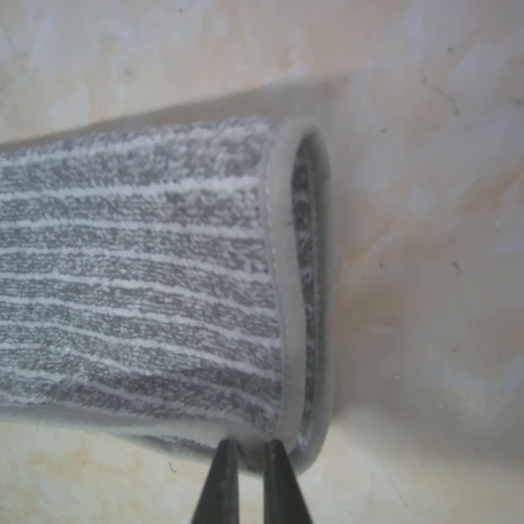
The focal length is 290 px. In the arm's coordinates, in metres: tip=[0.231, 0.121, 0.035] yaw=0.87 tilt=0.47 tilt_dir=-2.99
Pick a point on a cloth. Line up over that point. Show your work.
Cloth: pixel (106, 270)
Where the gripper would land: (284, 398)
Offset right in the picture ≈ -0.068 m
Offset up in the picture ≈ 0.047 m
Picture right, in the arm's axes = (cos(yaw), sin(yaw)) = (cos(0.87), sin(0.87)) = (0.645, 0.764)
Picture up, in the arm's axes = (-sin(yaw), cos(yaw)) = (-0.764, 0.645)
Move = offset right × picture right + offset up × picture up = -0.068 × (0.645, 0.764) + 0.047 × (-0.764, 0.645) = (-0.080, -0.022) m
New position = tip + move = (0.231, 0.121) + (-0.080, -0.022) = (0.151, 0.099) m
Distance to move = √((-0.080)² + (-0.022)²) = 0.083 m
Already lined up (within 0.02 m)? 0.083 ≥ 0.02, so no
